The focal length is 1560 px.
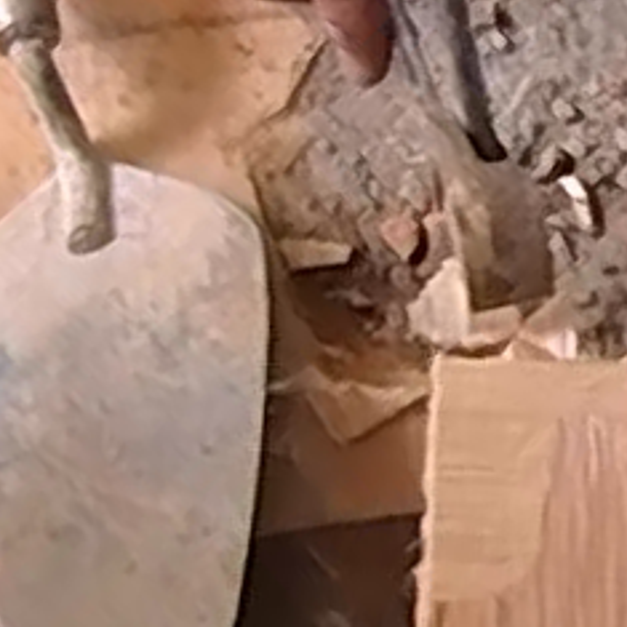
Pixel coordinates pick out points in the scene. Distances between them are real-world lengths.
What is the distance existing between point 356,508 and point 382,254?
0.071 meters

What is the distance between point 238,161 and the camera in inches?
17.19

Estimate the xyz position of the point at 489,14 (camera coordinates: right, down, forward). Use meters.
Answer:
(0.051, -0.087, 0.450)

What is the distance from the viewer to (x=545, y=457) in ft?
0.797

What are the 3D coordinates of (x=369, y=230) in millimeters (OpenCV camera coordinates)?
(16, -23, 435)

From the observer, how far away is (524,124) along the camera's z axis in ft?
1.467

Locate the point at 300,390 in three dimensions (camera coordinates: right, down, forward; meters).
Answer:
(-0.004, 0.020, 0.415)

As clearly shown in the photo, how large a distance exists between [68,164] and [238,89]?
0.176 feet

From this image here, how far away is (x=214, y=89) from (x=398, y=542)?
0.136 m

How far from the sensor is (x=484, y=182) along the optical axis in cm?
23.5

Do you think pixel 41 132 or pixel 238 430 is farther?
pixel 41 132

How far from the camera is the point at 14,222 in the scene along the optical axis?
1.399ft

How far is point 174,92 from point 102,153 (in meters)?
0.027

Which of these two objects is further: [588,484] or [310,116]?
[310,116]

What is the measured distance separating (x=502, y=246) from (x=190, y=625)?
159 mm

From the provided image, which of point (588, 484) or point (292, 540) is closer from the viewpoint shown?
point (588, 484)

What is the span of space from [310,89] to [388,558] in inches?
5.20

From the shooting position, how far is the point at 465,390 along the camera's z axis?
0.810ft

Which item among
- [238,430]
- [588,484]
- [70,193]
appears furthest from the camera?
[70,193]

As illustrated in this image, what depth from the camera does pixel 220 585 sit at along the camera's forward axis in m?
0.363

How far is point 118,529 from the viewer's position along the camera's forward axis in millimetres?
375

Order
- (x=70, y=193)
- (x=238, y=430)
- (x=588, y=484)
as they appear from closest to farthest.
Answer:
(x=588, y=484), (x=238, y=430), (x=70, y=193)

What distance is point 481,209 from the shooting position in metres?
0.234
